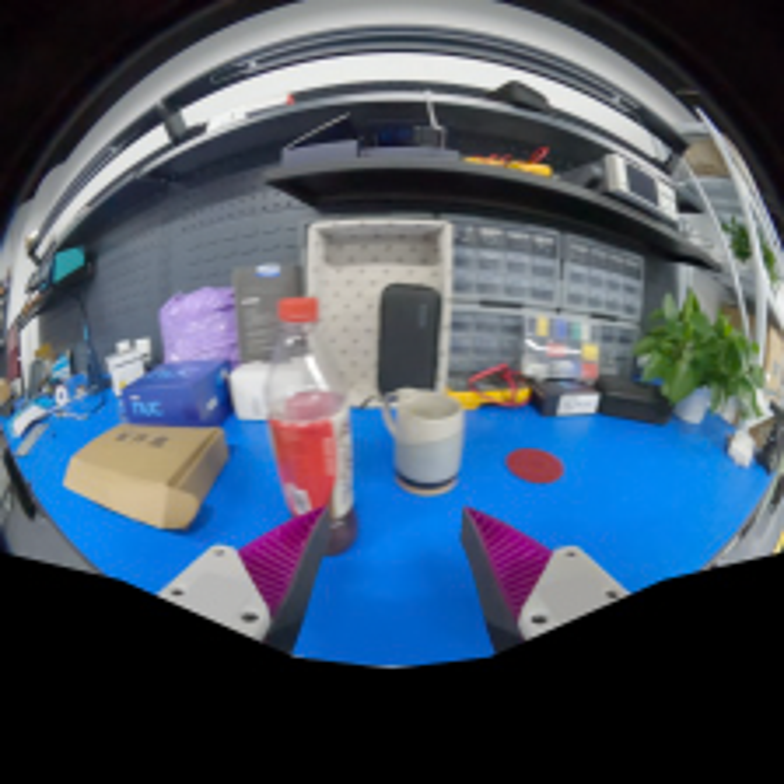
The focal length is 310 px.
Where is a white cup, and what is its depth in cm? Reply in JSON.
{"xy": [428, 428], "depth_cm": 32.5}
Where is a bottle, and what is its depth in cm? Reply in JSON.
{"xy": [306, 397], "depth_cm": 20.5}
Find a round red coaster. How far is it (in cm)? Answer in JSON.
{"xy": [537, 467], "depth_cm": 40.2}
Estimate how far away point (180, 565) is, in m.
0.212
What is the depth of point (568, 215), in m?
0.568
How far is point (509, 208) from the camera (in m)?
0.641
